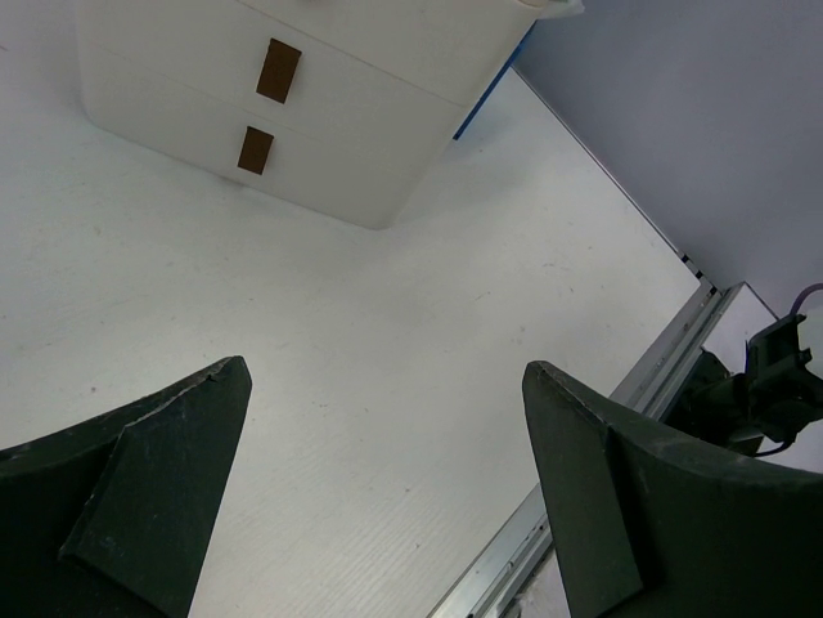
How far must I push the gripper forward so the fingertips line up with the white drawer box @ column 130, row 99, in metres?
0.270 metres
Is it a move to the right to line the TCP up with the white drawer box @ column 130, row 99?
no
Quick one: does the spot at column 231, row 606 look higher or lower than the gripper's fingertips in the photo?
lower
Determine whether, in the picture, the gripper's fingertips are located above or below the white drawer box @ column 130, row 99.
below
